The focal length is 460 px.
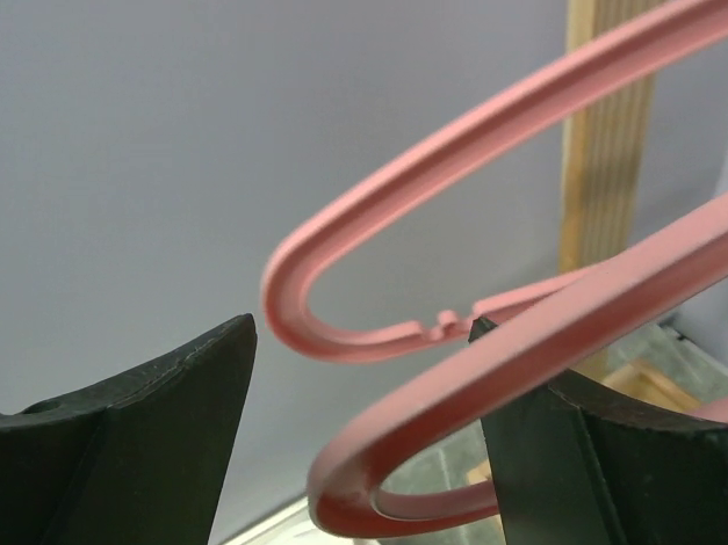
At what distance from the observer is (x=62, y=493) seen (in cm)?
6.3

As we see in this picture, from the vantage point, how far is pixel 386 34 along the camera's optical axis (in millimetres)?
276

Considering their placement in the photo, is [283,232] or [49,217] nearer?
[49,217]

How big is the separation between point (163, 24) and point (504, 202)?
28.0 cm

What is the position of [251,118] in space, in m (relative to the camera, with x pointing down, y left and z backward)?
(-0.092, 0.067, -0.273)

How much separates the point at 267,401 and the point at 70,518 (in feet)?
1.166

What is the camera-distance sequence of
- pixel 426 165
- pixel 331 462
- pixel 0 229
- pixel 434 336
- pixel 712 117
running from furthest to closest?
pixel 712 117 → pixel 0 229 → pixel 434 336 → pixel 426 165 → pixel 331 462

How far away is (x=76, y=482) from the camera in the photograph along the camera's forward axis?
0.065 m

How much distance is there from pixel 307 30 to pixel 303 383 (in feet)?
0.942

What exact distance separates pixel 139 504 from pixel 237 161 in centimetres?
23.3

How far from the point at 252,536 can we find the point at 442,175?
494mm

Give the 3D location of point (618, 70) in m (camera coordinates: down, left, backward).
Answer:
(-0.055, -0.069, -0.120)

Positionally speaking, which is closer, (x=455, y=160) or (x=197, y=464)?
(x=197, y=464)

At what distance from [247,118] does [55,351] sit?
0.200m

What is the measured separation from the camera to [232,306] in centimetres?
34.0

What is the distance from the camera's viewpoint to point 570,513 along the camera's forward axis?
0.237ft

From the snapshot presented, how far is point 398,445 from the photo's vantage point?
0.096 meters

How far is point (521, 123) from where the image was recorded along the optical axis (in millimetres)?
123

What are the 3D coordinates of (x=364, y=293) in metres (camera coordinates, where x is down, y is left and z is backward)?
(0.018, 0.000, -0.382)

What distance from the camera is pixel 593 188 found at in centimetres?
25.6

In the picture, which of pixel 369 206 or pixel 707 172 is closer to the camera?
pixel 369 206

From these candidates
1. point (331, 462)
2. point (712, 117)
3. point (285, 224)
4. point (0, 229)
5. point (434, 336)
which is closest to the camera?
point (331, 462)

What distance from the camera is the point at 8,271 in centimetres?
26.6
